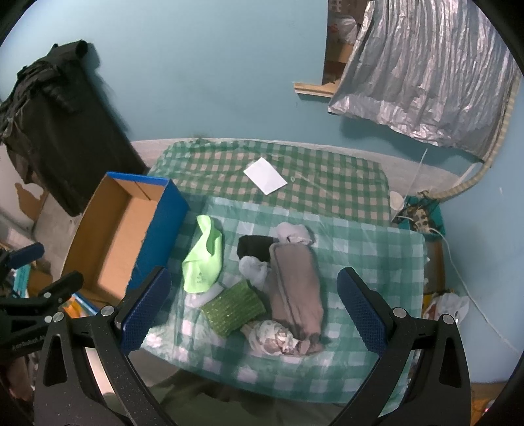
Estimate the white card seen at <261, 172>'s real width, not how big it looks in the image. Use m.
About 0.114 metres.

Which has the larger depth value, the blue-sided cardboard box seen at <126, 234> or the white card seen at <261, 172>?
The white card.

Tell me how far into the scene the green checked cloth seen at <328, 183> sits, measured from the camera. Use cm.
About 86.1 centimetres.

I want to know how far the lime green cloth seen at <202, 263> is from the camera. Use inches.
About 15.7 inches.

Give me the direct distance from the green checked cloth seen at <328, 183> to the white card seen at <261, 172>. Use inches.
About 12.2 inches.

